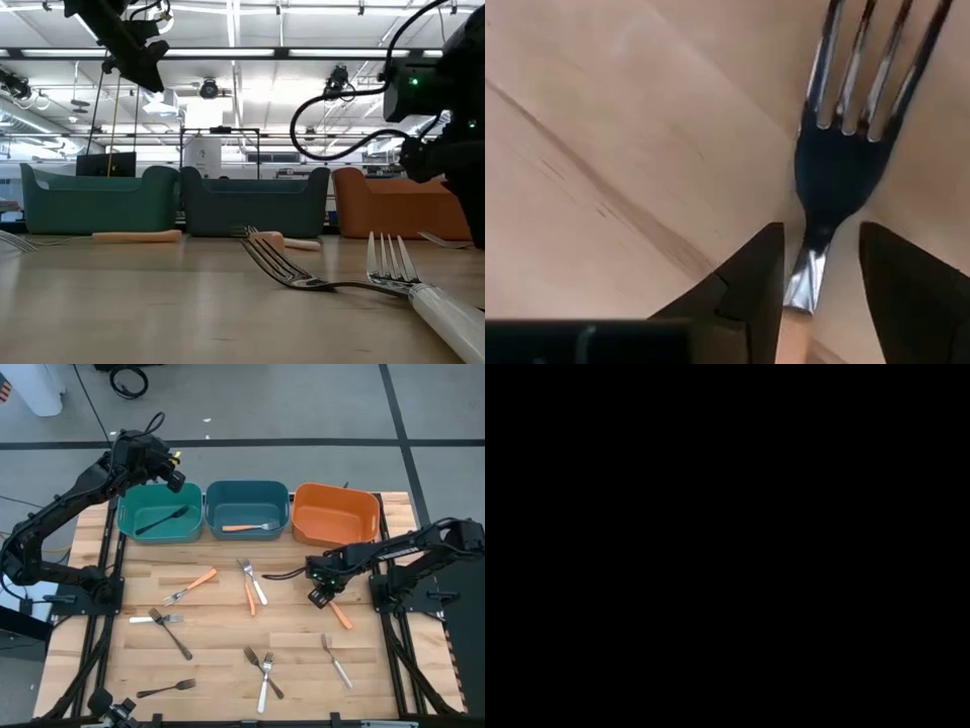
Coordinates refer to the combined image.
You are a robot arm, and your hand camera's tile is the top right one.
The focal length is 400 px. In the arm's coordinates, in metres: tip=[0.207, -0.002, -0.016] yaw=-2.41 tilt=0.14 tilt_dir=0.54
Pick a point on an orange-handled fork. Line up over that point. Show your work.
Orange-handled fork: at (839, 172)
Where the gripper would land: (827, 234)
Error right in the image ≈ 0.003 m
Error up in the image ≈ 0.020 m
Image right, in the arm's axes = (cos(yaw), sin(yaw)) = (cos(-2.41), sin(-2.41)) = (-0.744, -0.668)
Image up, in the arm's axes = (-sin(yaw), cos(yaw)) = (0.668, -0.744)
Move = error right * image right + error up * image up = 0.003 * (-0.744, -0.668) + 0.020 * (0.668, -0.744) = (0.011, -0.017) m
New position = tip + move = (0.207, -0.002) + (0.011, -0.017) = (0.218, -0.019) m
Distance to move = sqrt(0.011^2 + (-0.017)^2) = 0.02025 m
Lined up to begin with (within 0.02 m)? 0.02025 >= 0.02, so no
